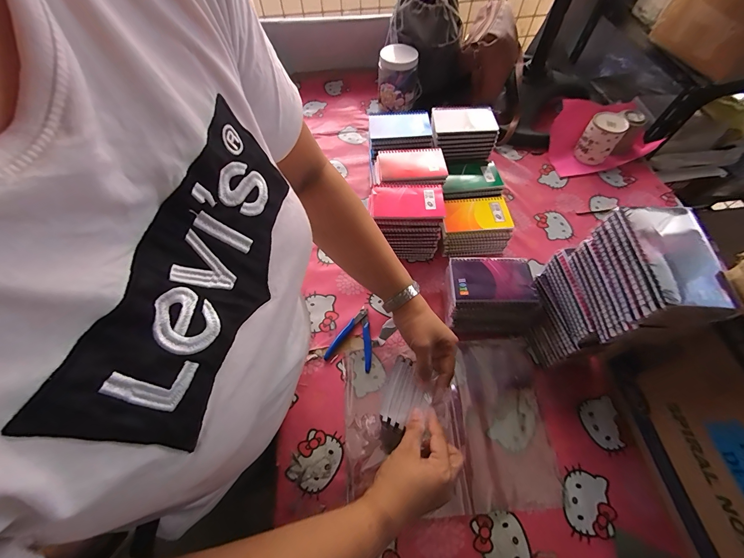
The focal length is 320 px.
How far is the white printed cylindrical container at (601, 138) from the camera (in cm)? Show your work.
Edges: (620, 112), (583, 164)
Actual size parallel to the image plane ~ 15.7 cm
Size in the image = sqrt((620 - 583)**2 + (164 - 112)**2) = 64 px
Distance = focal length * actual size / size in the image = 320 * 15.7 / 64 = 78.5 cm
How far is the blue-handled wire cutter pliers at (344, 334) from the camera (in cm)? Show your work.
Edges: (366, 309), (366, 372)
Actual size parallel to the image plane ~ 11.8 cm
Size in the image = 372 - 309 = 63 px
Distance = focal length * actual size / size in the image = 320 * 11.8 / 63 = 59.9 cm
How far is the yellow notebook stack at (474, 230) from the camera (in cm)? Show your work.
Edges: (442, 226), (514, 226)
Actual size parallel to the image plane ~ 15.0 cm
Size in the image = 514 - 442 = 72 px
Distance = focal length * actual size / size in the image = 320 * 15.0 / 72 = 66.7 cm
